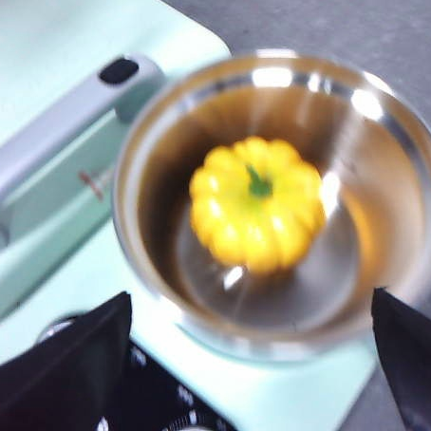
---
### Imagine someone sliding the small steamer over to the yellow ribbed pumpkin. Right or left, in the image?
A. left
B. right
A. left

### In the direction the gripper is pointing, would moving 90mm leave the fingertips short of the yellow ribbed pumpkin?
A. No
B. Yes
B. Yes

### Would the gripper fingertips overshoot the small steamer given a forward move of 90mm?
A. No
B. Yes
A. No

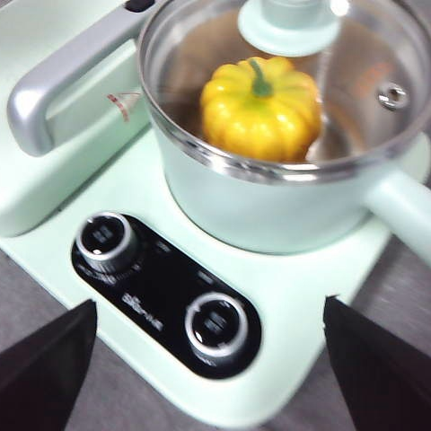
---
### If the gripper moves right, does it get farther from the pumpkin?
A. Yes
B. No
B. No

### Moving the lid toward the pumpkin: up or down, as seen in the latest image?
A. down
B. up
A. down

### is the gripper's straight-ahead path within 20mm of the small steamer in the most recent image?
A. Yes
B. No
B. No

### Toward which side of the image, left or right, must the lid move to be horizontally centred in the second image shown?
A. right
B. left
B. left

